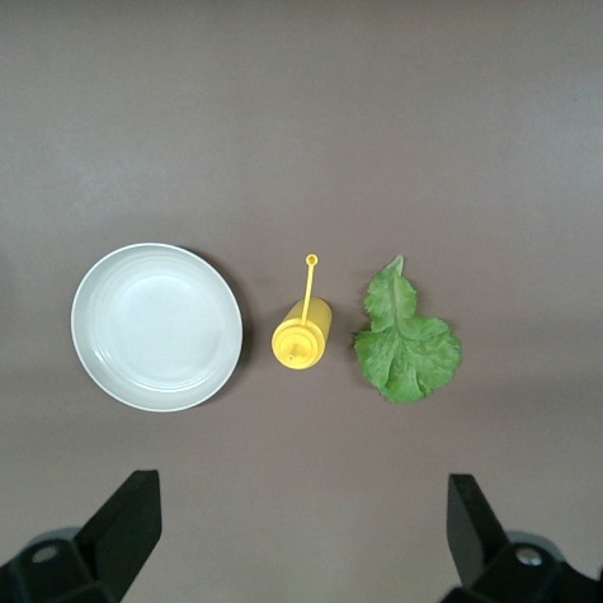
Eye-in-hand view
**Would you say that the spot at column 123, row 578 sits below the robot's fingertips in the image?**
Yes.

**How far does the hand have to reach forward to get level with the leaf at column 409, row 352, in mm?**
407 millimetres in the pointing direction.

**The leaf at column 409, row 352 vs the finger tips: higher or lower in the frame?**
In the frame, the leaf at column 409, row 352 appears higher than the finger tips.

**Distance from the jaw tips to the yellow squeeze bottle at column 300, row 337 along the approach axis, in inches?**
10.6 inches.

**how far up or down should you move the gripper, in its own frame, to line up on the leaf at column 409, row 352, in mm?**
Move 41 millimetres down.

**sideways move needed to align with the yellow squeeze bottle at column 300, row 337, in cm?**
Probably 2.2 centimetres to the left.

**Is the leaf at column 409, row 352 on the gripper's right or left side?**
From what I can see, right.

